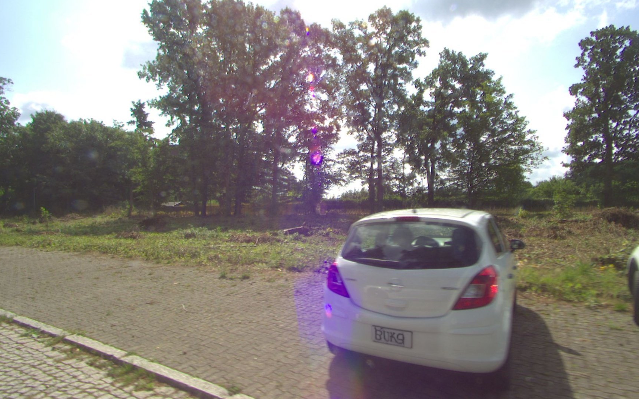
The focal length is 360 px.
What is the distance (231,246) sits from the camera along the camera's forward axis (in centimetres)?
1293

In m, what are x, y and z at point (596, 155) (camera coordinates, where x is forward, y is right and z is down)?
(45.13, 34.03, -5.16)

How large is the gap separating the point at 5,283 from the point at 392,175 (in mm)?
44068

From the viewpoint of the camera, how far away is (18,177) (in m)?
64.2

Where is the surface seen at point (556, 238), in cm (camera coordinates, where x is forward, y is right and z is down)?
(1872, 1217, 193)

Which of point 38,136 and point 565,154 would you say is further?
point 38,136

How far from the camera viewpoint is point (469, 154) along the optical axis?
4229 cm

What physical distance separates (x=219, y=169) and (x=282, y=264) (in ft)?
138

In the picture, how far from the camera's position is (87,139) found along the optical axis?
202ft

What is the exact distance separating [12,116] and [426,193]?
6672cm

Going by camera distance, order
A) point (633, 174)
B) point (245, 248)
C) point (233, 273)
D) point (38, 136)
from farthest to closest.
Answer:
point (38, 136) → point (633, 174) → point (245, 248) → point (233, 273)

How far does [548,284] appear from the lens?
610cm

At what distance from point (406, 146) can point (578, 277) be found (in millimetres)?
40758

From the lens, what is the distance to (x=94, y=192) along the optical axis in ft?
199

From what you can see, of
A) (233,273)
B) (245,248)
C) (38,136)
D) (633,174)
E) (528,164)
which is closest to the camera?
(233,273)

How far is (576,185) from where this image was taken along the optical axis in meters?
51.3

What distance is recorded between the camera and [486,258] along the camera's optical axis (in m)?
2.97

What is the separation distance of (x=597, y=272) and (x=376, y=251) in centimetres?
564

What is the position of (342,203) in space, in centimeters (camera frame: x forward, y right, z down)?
(5324, 340, 57)

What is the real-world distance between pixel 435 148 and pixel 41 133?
69410mm

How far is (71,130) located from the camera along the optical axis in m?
59.3

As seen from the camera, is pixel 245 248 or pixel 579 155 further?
pixel 579 155

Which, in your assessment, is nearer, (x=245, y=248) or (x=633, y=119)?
(x=245, y=248)
